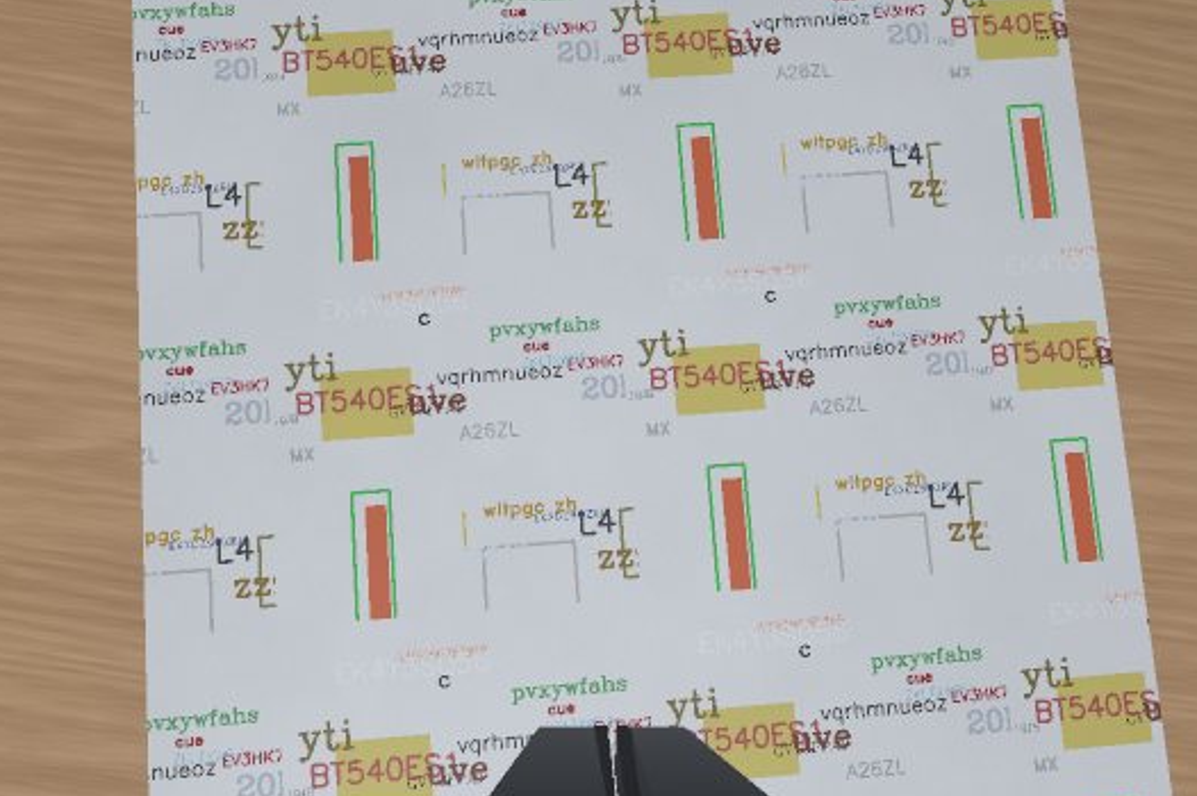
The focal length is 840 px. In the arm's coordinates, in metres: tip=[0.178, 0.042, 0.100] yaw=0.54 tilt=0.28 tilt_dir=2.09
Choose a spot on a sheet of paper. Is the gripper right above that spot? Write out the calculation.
Sheet of paper: at (636, 415)
Spot straight below the gripper: (586, 642)
Gap right in the picture ≈ 0.011 m
Gap up in the picture ≈ 0.047 m
Picture right, in the arm's axes = (cos(yaw), sin(yaw)) = (cos(0.54), sin(0.54)) = (0.858, 0.514)
Picture up, in the arm's axes = (-sin(yaw), cos(yaw)) = (-0.514, 0.858)
Move = gap right × picture right + gap up × picture up = 0.011 × (0.858, 0.514) + 0.047 × (-0.514, 0.858) = (-0.015, 0.046) m
Goal = tip + move = (0.178, 0.042) + (-0.015, 0.046) = (0.163, 0.088) m
Length of the move = √((-0.015)² + 0.046²) = 0.048 m
Lined up (within 0.02 m)? 0.048 ≥ 0.02, so no
